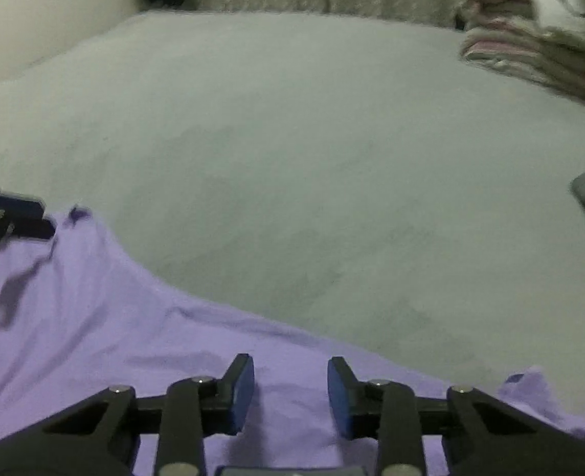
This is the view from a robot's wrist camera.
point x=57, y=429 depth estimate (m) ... 0.061
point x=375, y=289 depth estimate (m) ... 0.225
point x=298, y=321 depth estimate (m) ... 0.206
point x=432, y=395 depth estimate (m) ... 0.163
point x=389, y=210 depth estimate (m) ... 0.288
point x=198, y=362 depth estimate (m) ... 0.181
